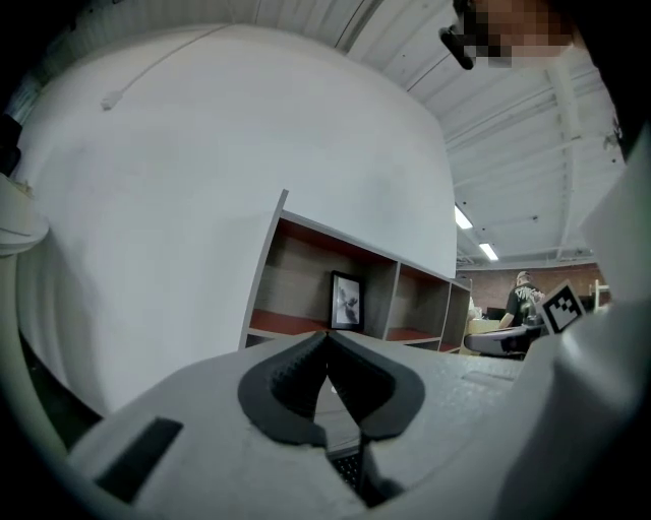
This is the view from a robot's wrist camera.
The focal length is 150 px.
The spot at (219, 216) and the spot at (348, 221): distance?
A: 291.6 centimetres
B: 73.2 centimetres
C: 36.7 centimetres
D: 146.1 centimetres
C: 36.7 centimetres
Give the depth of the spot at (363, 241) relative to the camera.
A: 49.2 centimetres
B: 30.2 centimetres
A: 49.2 centimetres
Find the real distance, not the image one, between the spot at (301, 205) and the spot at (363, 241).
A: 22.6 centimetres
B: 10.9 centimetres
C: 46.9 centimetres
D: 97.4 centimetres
A: 22.6 centimetres
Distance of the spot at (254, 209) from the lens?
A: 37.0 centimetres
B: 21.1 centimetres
A: 37.0 centimetres
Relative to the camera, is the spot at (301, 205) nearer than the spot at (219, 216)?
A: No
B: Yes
A: No
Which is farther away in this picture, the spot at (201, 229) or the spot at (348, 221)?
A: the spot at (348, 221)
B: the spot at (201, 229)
A: the spot at (348, 221)
